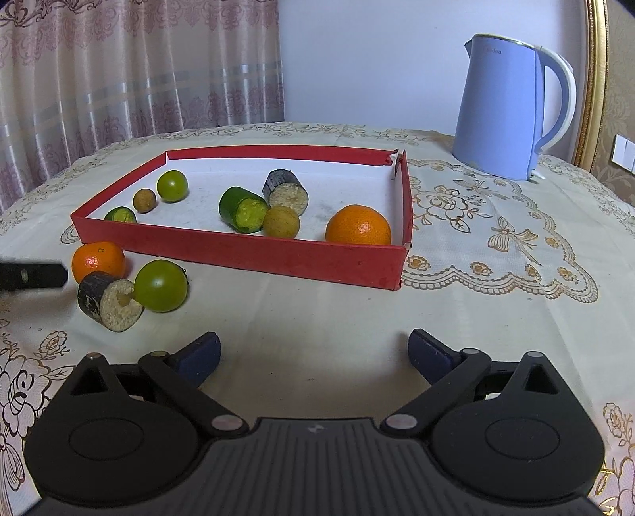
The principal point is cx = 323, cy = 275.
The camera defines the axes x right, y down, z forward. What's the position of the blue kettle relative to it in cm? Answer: 28.0, -19.4, 36.1
